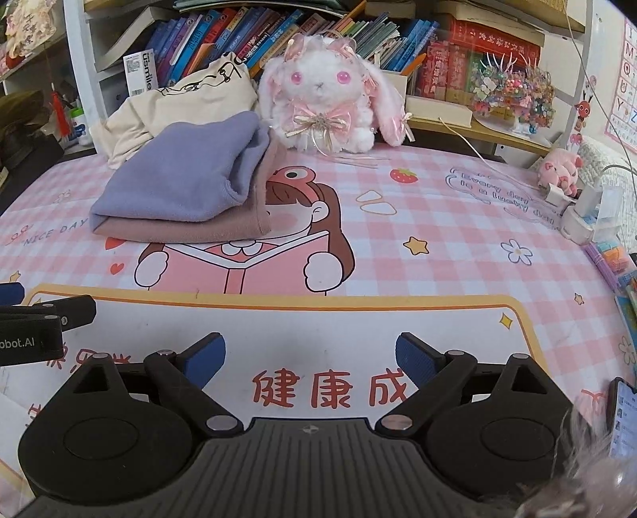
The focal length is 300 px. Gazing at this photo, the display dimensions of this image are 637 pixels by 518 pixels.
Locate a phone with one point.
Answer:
(621,418)

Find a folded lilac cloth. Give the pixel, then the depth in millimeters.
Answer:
[187,183], 265 millimeters

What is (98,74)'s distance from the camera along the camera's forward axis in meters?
0.371

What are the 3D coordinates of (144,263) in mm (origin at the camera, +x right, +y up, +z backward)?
(-158, 3, -254)

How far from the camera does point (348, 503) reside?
0.034 metres

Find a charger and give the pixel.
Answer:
[589, 215]

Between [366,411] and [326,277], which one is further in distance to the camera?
[326,277]

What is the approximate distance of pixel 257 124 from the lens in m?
0.349

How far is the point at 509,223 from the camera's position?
30.1cm

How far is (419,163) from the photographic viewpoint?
15.40 inches

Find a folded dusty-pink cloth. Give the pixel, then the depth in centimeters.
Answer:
[199, 233], 25.8 centimeters

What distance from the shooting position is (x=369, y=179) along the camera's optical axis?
0.354m

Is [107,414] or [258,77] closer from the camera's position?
[107,414]

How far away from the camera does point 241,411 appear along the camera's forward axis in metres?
0.166

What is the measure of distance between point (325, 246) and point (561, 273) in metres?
0.270

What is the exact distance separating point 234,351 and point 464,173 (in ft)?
1.264

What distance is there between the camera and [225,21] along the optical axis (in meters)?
0.374

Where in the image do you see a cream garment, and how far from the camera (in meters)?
[179, 103], 0.405 meters

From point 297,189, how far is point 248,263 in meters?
0.126

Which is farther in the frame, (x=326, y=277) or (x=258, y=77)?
(x=258, y=77)

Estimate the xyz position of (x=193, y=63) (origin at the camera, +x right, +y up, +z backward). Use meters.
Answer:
(-0.211, 0.368, -0.418)

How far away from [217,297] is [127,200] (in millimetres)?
139
